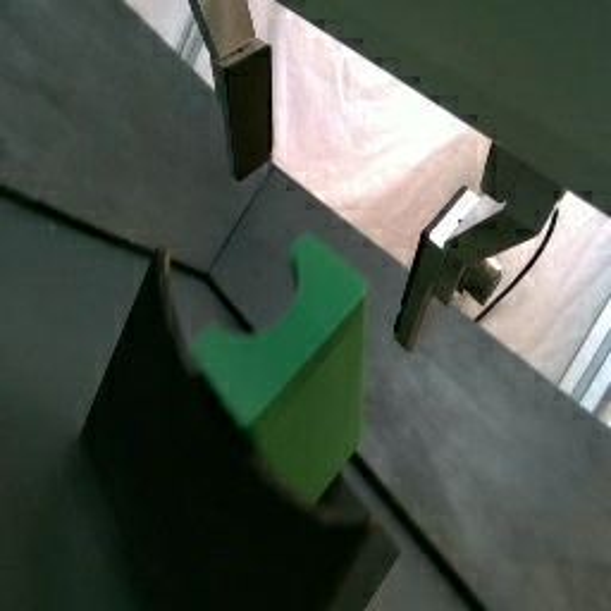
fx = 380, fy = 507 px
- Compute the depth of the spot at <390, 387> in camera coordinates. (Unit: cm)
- I'd say 37.2 centimeters.
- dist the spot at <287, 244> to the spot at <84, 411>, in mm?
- I get 343 millimeters.
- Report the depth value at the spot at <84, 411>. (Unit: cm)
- I'd say 18.2 centimeters.
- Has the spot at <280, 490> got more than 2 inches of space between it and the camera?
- yes
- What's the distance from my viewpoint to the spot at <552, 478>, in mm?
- I'd estimate 321 millimeters.
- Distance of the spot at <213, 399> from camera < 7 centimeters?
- no
